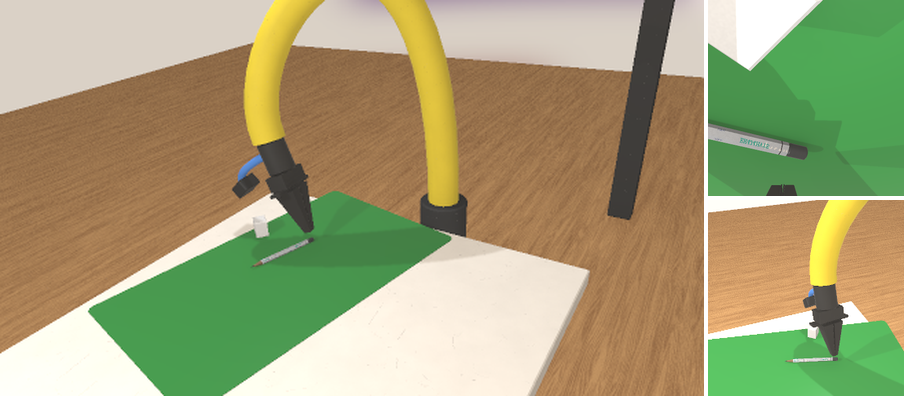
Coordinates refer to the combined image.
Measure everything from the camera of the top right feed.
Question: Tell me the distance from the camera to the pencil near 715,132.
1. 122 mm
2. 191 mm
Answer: 1. 122 mm

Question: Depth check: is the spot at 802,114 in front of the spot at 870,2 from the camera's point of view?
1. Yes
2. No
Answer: 2. No

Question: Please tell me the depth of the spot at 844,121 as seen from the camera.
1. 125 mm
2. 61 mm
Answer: 1. 125 mm

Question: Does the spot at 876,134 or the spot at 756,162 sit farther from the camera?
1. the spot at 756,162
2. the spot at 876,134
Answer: 1. the spot at 756,162

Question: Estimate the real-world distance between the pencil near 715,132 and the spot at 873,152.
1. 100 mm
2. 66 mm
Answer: 1. 100 mm

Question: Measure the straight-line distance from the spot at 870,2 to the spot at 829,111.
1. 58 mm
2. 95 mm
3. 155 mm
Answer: 1. 58 mm

